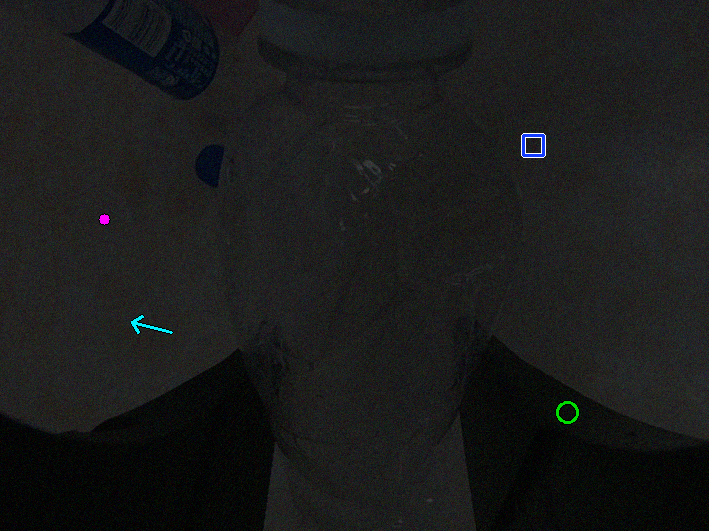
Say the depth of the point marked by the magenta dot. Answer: Roughly 0.415 m.
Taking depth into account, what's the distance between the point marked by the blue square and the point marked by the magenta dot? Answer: My estimate is 0.339 m.
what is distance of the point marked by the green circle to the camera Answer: That's 0.081 m.
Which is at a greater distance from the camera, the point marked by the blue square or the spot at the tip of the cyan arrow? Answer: The spot at the tip of the cyan arrow.
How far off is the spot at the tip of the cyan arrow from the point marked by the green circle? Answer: The distance is about 0.371 m.
